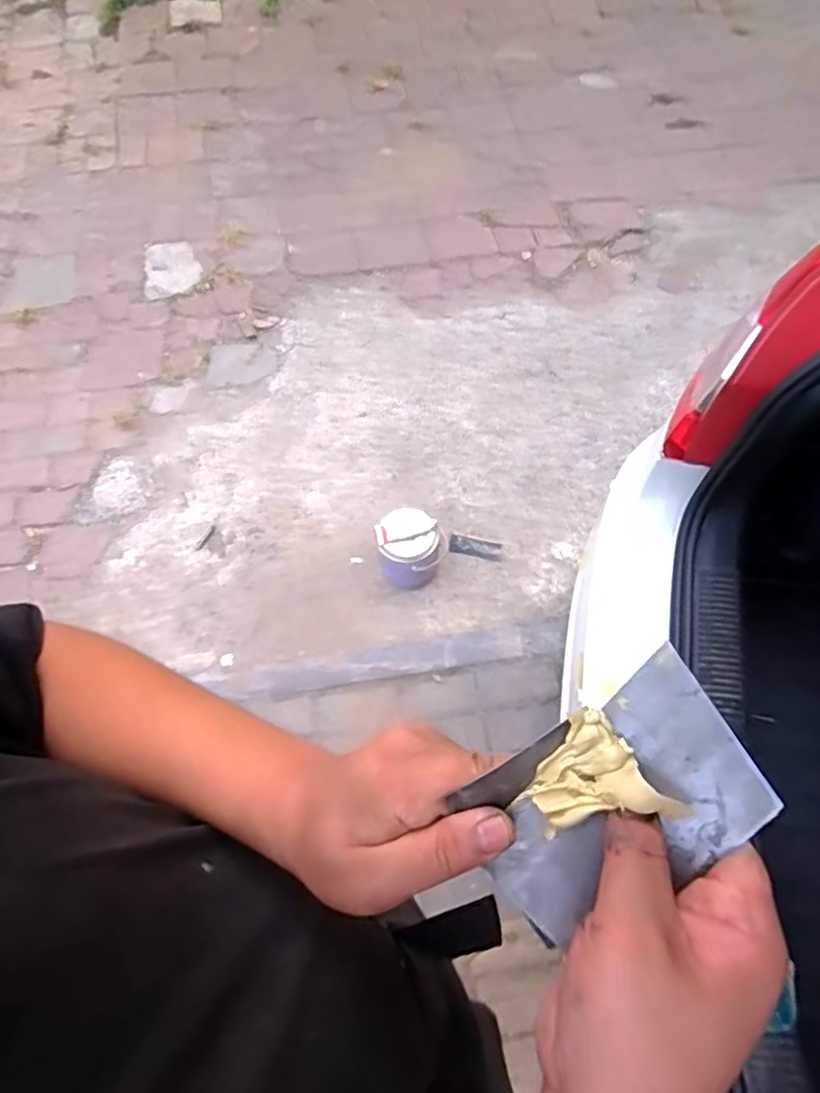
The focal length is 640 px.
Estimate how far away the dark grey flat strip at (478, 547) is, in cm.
172.0
